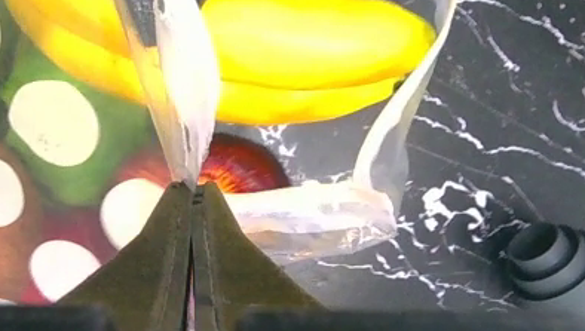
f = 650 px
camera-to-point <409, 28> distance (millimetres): 192
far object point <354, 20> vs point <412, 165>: point <412, 165>
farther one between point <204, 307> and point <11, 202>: point <11, 202>
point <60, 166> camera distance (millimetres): 192
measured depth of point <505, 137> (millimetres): 398
